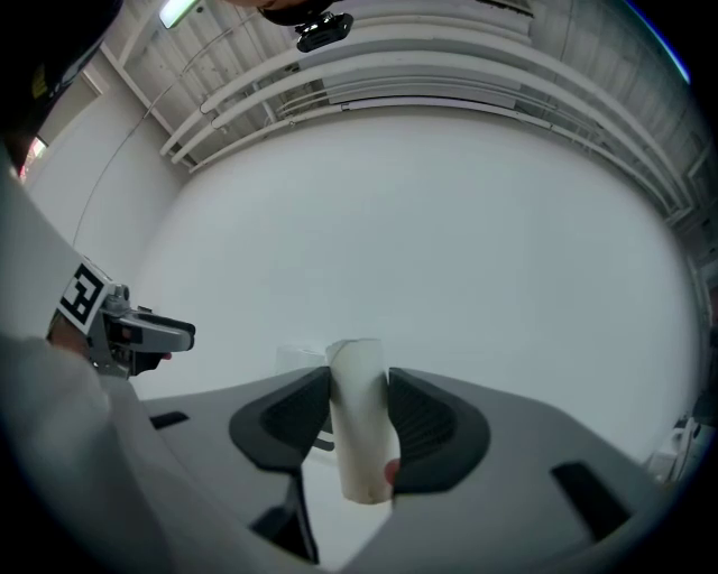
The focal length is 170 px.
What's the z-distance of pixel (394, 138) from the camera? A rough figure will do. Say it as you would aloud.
Sixty-one centimetres

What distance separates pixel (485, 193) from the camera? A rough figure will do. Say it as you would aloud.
Forty-three centimetres

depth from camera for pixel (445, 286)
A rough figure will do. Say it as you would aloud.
Thirty-six centimetres

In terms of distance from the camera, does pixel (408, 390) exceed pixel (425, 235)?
No

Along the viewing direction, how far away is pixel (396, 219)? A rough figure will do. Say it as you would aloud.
Forty-five centimetres

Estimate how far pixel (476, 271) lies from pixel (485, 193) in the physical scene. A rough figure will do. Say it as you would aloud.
Twenty-nine centimetres

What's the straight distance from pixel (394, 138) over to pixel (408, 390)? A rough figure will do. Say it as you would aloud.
Eighty-nine centimetres

